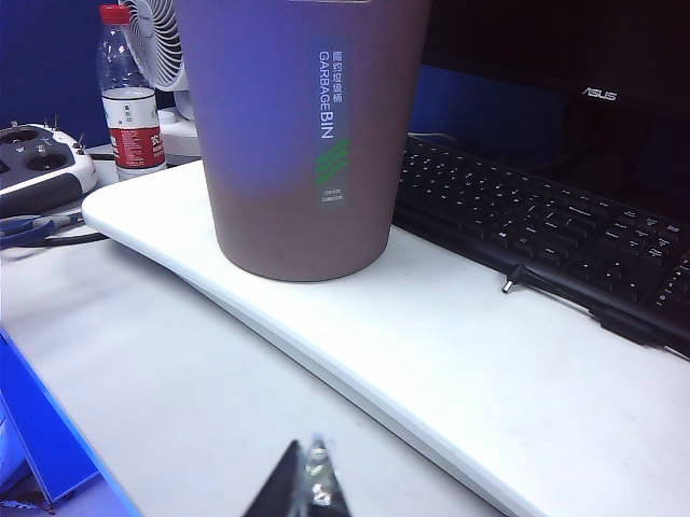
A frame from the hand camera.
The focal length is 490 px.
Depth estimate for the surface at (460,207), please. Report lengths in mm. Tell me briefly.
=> Around 496 mm.
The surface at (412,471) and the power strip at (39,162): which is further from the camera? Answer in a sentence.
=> The farther one is the power strip at (39,162).
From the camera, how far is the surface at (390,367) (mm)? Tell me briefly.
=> Around 344 mm.
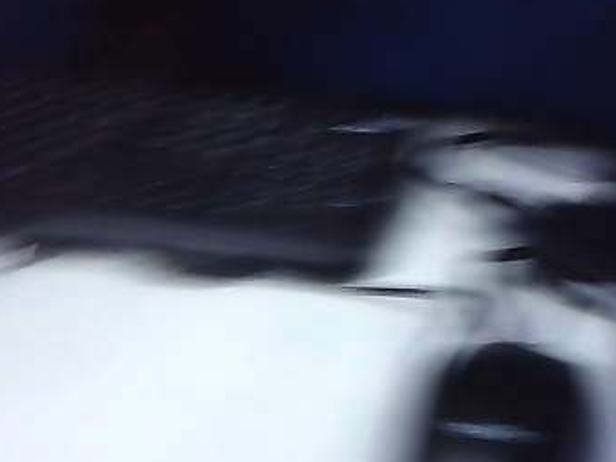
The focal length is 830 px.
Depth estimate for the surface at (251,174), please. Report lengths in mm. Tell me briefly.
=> Around 467 mm.
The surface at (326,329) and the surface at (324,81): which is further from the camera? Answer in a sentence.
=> The farther one is the surface at (324,81).
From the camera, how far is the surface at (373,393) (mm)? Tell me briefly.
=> Around 339 mm.
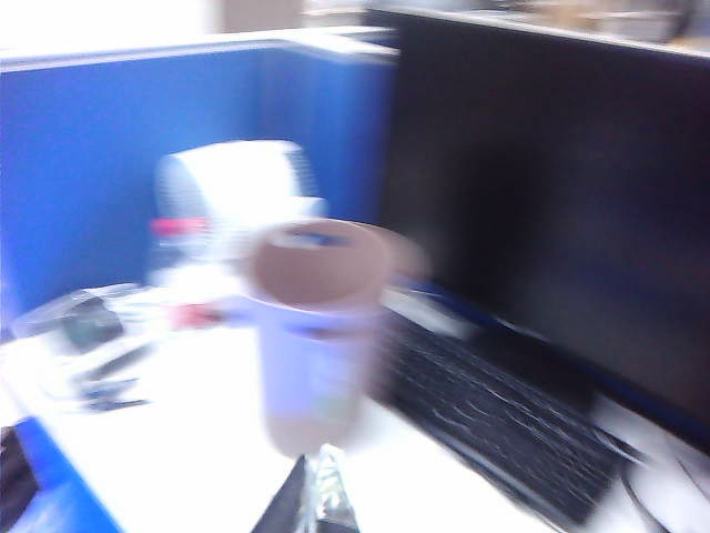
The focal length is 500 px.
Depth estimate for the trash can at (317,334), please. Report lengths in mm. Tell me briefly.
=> Around 504 mm.
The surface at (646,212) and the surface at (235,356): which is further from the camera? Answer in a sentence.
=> The farther one is the surface at (235,356).
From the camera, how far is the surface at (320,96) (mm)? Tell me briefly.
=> Around 985 mm.
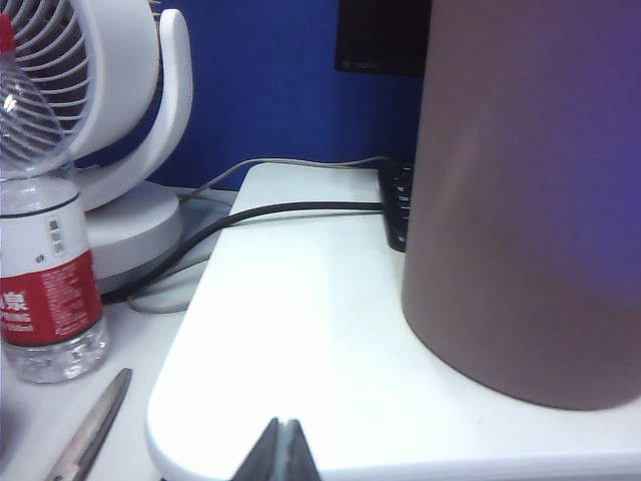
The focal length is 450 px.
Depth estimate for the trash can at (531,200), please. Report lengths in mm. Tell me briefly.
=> Around 206 mm.
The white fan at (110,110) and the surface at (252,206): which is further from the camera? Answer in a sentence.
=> The farther one is the surface at (252,206).
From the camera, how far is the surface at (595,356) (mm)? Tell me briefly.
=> Around 230 mm.
